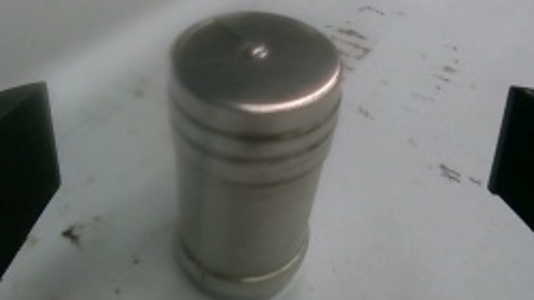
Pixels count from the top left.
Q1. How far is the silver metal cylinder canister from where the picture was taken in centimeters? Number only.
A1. 9.5

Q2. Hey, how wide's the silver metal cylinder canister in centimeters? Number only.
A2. 3.5

